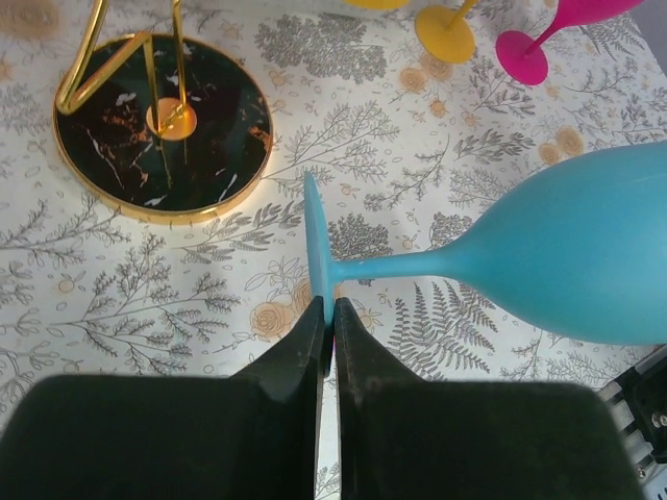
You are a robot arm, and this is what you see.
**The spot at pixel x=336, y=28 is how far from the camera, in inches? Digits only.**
16

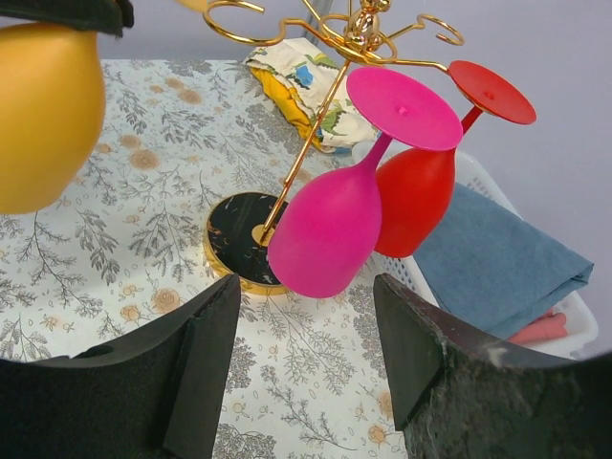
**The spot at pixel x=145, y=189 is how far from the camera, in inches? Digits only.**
19

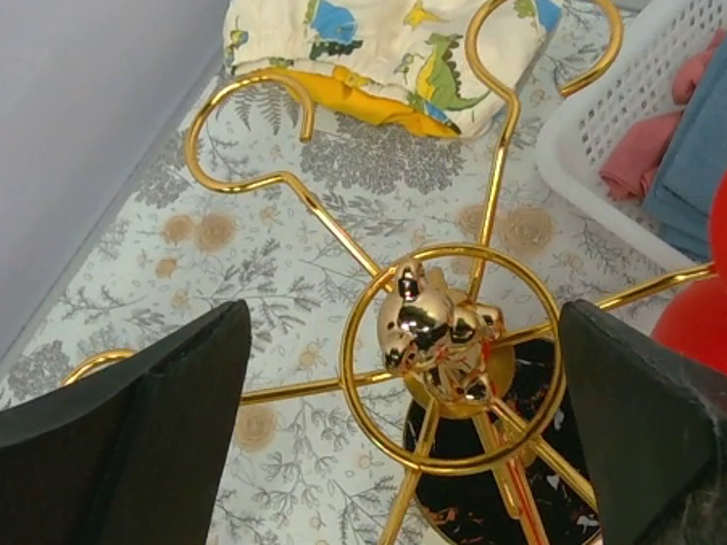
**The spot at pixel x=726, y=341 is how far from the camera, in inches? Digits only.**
9

